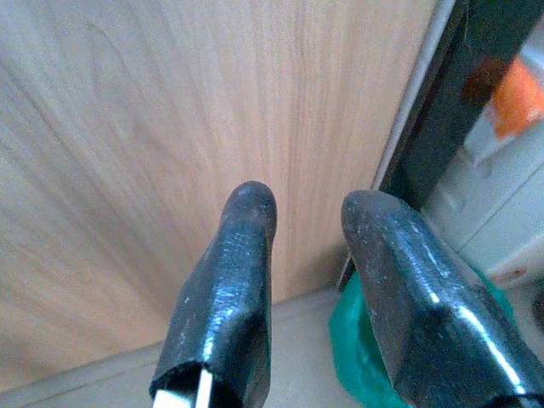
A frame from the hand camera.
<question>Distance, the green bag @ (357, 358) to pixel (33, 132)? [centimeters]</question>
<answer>52.3</answer>
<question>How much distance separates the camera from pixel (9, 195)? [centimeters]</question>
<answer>30.1</answer>
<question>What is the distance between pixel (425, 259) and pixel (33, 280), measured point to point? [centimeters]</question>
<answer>48.2</answer>
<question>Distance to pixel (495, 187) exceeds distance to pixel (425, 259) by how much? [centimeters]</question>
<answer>37.5</answer>
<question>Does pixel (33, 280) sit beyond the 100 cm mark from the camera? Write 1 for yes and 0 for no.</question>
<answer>0</answer>
